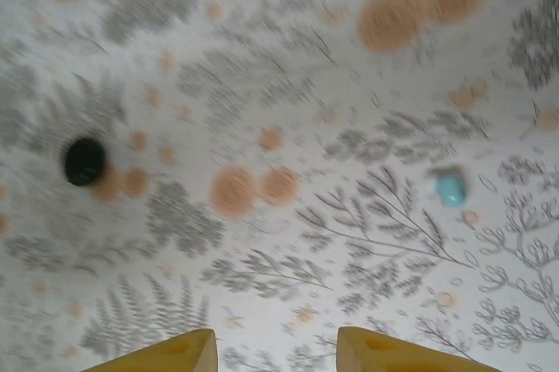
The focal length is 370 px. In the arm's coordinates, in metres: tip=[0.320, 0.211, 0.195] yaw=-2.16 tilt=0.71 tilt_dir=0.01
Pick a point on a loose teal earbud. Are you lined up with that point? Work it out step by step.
Loose teal earbud: at (450, 187)
Spot straight below the gripper: (388, 285)
Error right in the picture ≈ 0.043 m
Error up in the picture ≈ 0.060 m
Picture right, in the arm's axes = (cos(yaw), sin(yaw)) = (cos(-2.16), sin(-2.16)) = (-0.556, -0.831)
Picture up, in the arm's axes = (-sin(yaw), cos(yaw)) = (0.831, -0.556)
Move = error right × picture right + error up × picture up = 0.043 × (-0.556, -0.831) + 0.060 × (0.831, -0.556) = (0.026, -0.069) m
Goal = tip + move = (0.320, 0.211) + (0.026, -0.069) = (0.346, 0.142) m
Distance to move = √(0.026² + (-0.069)²) = 0.074 m
Lined up (within 0.02 m)? 0.074 ≥ 0.02, so no
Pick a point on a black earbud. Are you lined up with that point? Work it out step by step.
Black earbud: at (85, 161)
Spot straight below the gripper: (388, 285)
Error right in the picture ≈ -0.269 m
Error up in the picture ≈ 0.113 m
Picture right, in the arm's axes = (cos(yaw), sin(yaw)) = (cos(-2.16), sin(-2.16)) = (-0.556, -0.831)
Picture up, in the arm's axes = (-sin(yaw), cos(yaw)) = (0.831, -0.556)
Move = error right × picture right + error up × picture up = -0.269 × (-0.556, -0.831) + 0.113 × (0.831, -0.556) = (0.243, 0.161) m
Goal = tip + move = (0.320, 0.211) + (0.243, 0.161) = (0.563, 0.372) m
Distance to move = √(0.243² + 0.161²) = 0.291 m
Lined up (within 0.02 m)? 0.291 ≥ 0.02, so no
